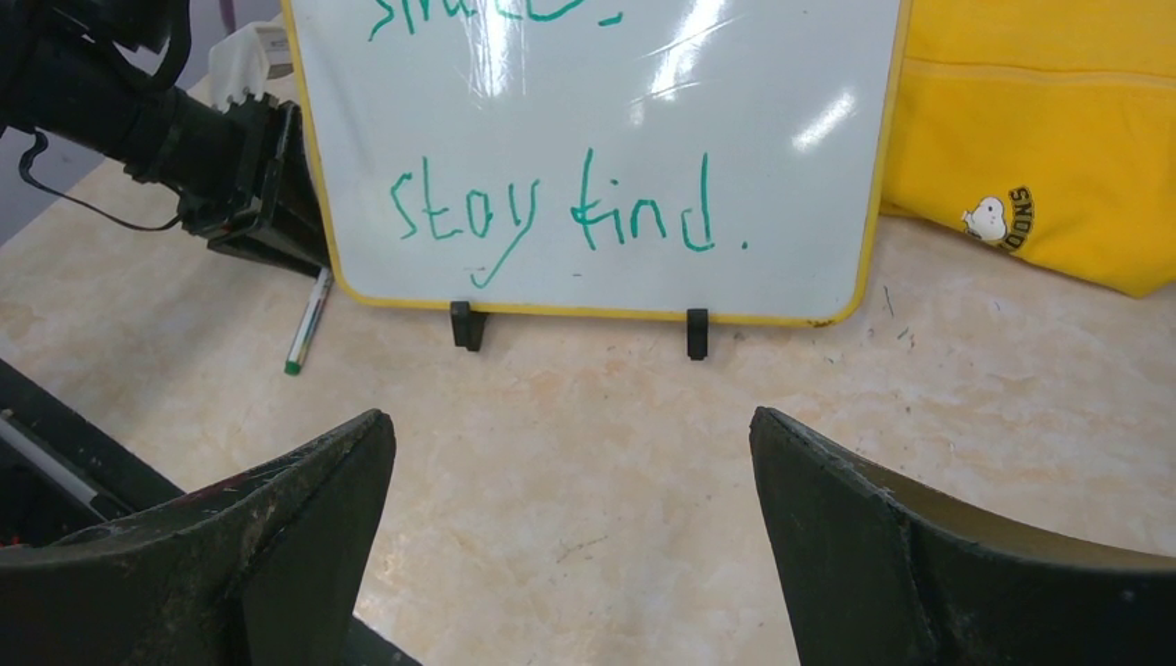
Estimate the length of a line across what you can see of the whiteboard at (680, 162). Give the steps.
Real size ≈ 34.4 cm
Edges: (312, 162), (879, 162)
Size in pixels = 879 − 312 = 567 px
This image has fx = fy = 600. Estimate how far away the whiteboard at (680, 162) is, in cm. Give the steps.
Distance = focal length × real size / size in pixels = 600 × 34.4 / 567 = 36.4 cm
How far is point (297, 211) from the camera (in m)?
0.421
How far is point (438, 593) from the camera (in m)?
0.345
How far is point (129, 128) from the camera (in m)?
0.344
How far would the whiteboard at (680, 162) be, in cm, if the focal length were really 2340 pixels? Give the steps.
Distance = focal length × real size / size in pixels = 2340 × 34.4 / 567 = 142.0 cm
